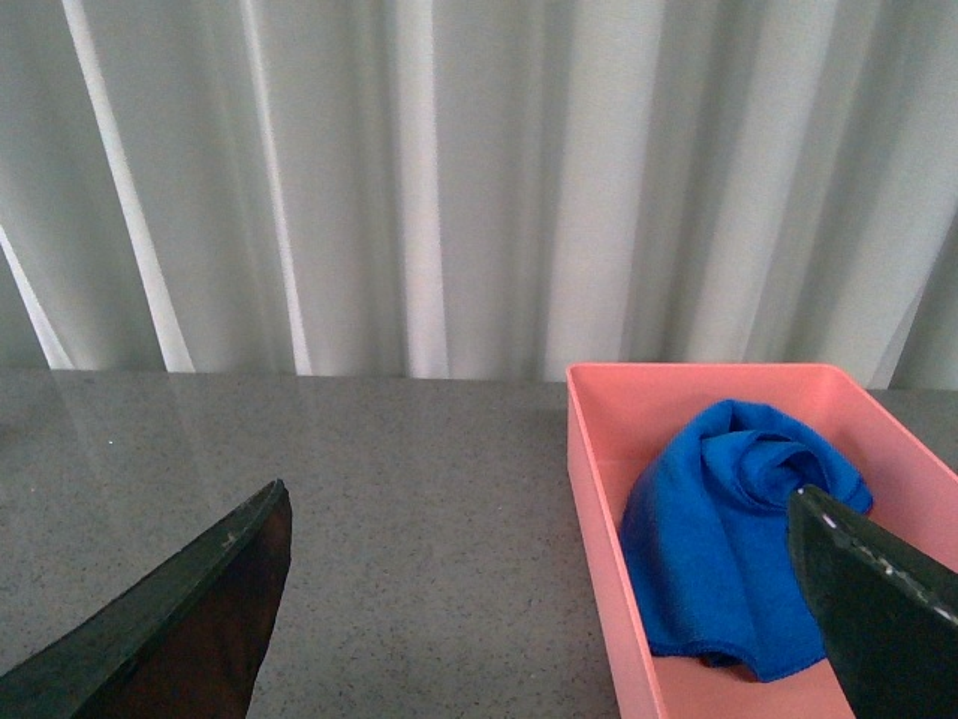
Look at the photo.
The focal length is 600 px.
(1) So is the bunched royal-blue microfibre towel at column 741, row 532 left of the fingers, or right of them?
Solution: Right
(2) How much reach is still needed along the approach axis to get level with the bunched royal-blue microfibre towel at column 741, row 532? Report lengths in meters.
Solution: Roughly 0.226 m
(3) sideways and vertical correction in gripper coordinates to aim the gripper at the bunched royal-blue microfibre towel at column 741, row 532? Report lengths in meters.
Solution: 0.175 m right; 0.239 m down
